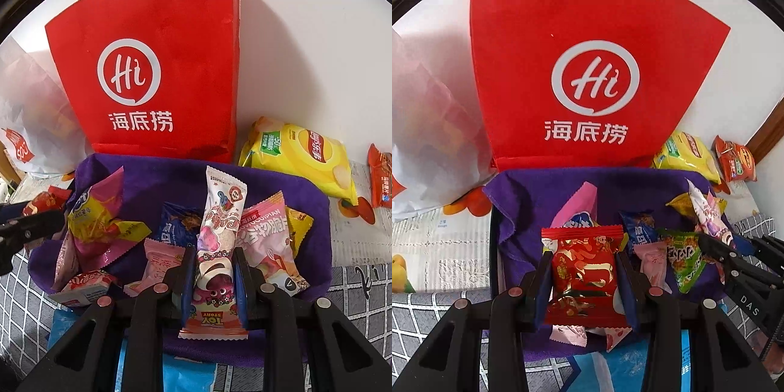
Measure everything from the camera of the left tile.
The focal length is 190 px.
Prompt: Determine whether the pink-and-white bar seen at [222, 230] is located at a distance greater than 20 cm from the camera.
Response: no

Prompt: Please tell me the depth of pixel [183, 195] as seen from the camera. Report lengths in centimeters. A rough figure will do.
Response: Depth: 24 cm.

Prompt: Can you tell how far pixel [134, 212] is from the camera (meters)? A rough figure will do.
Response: It's about 0.23 m away.

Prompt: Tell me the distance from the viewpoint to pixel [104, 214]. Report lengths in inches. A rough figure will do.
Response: I'd estimate 7 in.

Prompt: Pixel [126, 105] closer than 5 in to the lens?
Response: no

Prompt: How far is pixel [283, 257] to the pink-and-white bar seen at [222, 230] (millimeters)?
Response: About 53 mm apart.

